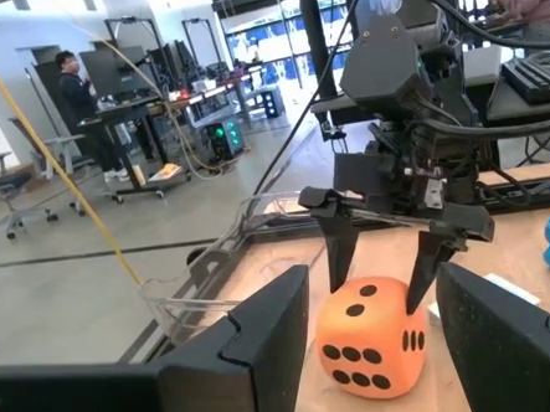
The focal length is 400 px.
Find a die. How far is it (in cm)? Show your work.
Location: (370, 343)
Endpoints: (370, 277), (370, 397)
Apparent span = 397 - 277 = 120 px
True span ~ 10.5 cm
Distance = focal length * true span / apparent span = 400 * 10.5 / 120 = 35.0 cm
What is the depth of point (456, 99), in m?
0.552
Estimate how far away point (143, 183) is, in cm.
425.4
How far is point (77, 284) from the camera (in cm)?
273.9
